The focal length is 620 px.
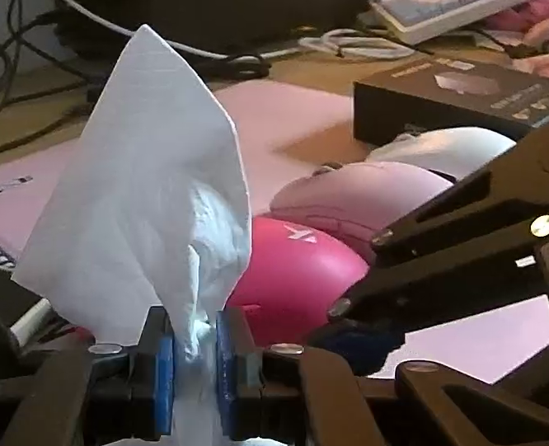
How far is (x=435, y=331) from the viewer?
0.760 ft

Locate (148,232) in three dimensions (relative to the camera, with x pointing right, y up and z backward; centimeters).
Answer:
(-3.0, -0.2, -14.6)

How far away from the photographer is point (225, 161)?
14.6cm

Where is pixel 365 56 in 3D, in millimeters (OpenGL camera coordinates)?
(93, 163, -592)

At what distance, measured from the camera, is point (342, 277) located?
21.6 cm

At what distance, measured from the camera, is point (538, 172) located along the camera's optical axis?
0.159 metres

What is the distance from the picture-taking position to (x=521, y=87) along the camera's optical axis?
365mm

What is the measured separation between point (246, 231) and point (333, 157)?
24.0cm

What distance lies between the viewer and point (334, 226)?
0.850 feet

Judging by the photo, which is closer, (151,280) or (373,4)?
(151,280)

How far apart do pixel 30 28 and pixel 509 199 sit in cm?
58.9

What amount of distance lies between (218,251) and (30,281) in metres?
0.054

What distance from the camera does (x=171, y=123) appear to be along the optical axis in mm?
149

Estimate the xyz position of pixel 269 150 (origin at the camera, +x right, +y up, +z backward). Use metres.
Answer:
(-0.003, 0.047, -0.396)

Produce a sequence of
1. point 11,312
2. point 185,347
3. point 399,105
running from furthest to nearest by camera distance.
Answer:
point 399,105
point 11,312
point 185,347

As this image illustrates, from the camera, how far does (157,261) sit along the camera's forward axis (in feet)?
0.473

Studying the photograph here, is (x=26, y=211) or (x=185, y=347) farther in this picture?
(x=26, y=211)

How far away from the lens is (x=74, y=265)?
15.2 cm

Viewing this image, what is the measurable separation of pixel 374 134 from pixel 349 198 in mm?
143

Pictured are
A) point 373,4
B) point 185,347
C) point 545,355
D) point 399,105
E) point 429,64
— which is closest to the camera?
point 545,355

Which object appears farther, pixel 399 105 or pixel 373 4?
pixel 373 4

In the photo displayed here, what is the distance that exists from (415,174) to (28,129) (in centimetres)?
32.8

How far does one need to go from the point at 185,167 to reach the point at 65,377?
64 mm
